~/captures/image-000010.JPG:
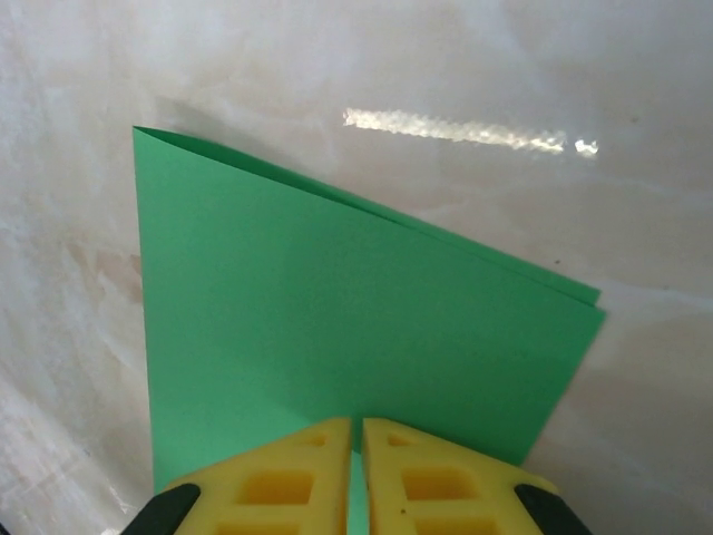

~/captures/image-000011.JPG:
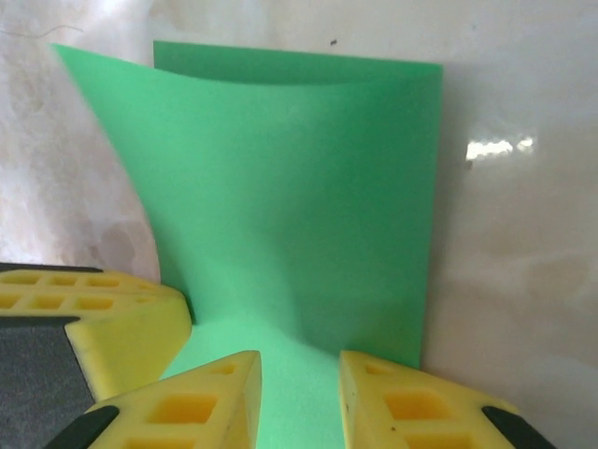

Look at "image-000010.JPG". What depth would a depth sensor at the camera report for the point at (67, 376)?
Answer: 174 millimetres.
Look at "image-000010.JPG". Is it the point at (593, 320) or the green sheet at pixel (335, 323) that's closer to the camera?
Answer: The point at (593, 320).
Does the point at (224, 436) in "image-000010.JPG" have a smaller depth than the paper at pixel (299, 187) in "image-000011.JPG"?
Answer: Nope.
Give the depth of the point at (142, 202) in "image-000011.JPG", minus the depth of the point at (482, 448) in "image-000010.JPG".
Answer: 48 millimetres.
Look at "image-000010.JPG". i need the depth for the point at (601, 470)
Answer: 69 millimetres.
